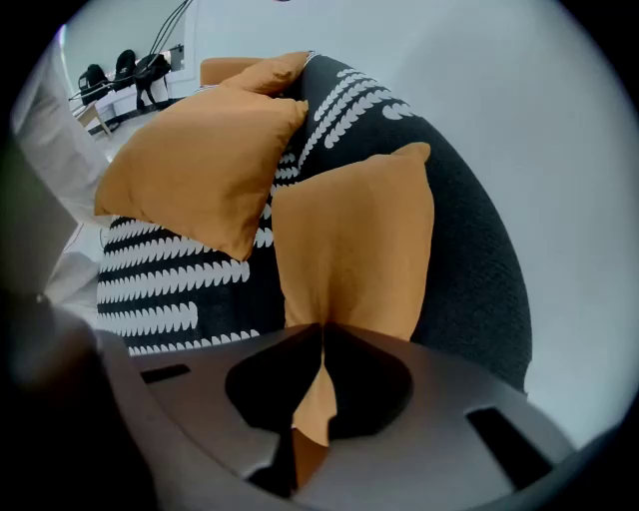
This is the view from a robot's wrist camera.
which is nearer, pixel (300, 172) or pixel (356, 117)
That's pixel (356, 117).
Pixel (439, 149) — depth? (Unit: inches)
5.7 inches or so.
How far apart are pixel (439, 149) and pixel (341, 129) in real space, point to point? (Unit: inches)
It's about 7.3 inches.
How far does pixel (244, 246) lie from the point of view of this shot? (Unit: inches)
8.0 inches from the camera.
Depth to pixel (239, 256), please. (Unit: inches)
8.0 inches from the camera.
